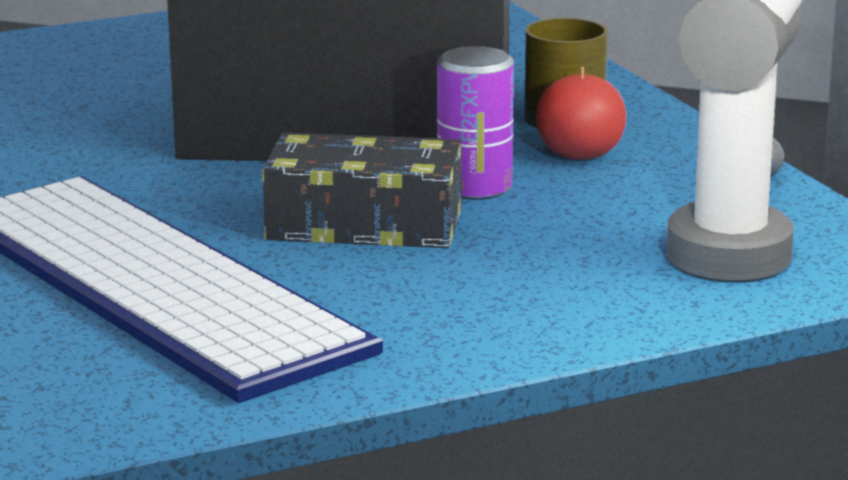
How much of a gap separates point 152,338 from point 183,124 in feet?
1.335

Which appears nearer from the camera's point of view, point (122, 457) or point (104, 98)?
point (122, 457)

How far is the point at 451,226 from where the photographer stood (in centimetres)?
182.7

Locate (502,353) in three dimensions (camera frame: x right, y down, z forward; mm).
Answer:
(58, 84, 1635)

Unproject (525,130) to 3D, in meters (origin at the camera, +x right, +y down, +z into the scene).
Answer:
(0.096, -0.104, 2.084)

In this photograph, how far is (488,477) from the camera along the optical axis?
133.05 inches

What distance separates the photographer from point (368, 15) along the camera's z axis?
195.0 centimetres

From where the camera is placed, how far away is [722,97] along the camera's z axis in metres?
1.716

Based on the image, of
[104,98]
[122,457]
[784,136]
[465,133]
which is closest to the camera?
[122,457]

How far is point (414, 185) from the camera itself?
1.801m

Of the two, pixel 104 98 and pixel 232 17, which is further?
pixel 104 98

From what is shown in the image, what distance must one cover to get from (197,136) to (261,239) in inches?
7.99

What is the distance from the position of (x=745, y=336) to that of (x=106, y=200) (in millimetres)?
568

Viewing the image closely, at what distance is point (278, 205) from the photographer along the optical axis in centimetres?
182.4

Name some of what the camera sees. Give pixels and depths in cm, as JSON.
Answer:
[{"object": "can", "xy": [478, 116], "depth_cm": 188.6}, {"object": "box", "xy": [363, 190], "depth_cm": 180.9}]

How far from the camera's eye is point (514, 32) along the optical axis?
2.369 meters

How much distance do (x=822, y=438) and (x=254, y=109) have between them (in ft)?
5.738

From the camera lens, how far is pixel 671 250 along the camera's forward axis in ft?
5.833
